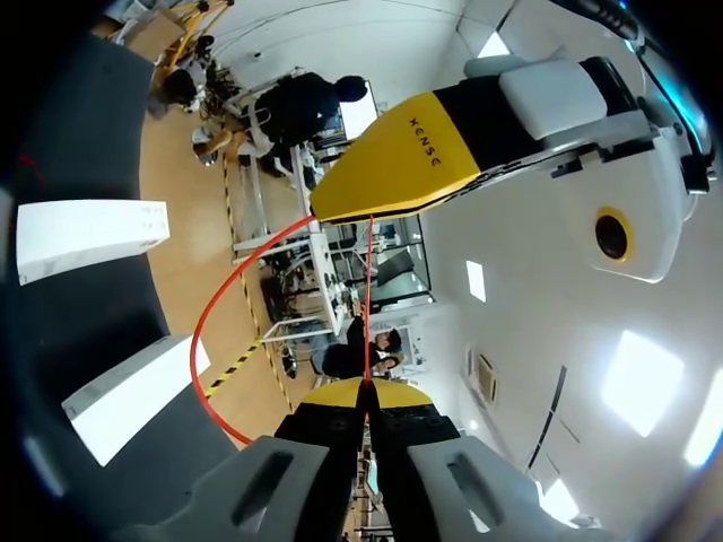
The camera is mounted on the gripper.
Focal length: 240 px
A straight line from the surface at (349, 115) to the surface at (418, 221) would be 4.6 meters long.
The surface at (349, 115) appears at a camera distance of 1.9 meters.
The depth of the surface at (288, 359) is 2.3 meters.
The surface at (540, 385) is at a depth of 1.9 meters.
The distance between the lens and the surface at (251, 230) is 2.2 meters.
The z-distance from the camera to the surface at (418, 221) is 6.3 meters.
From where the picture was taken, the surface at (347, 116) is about 1.9 meters away.
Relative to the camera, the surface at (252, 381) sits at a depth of 1.6 meters.
